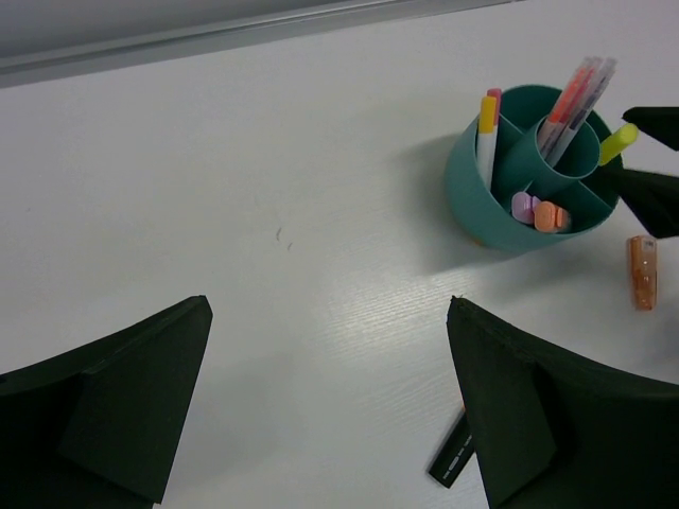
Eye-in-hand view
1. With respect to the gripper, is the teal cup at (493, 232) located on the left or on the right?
right
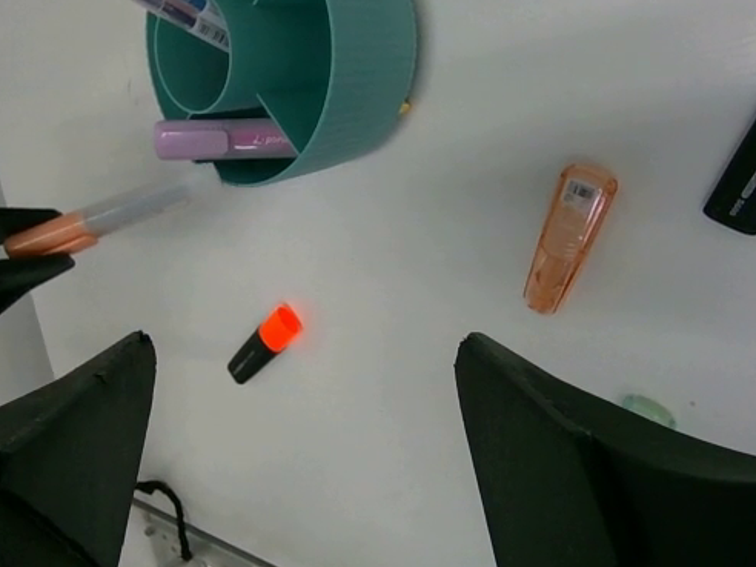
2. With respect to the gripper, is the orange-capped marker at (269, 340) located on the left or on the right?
left
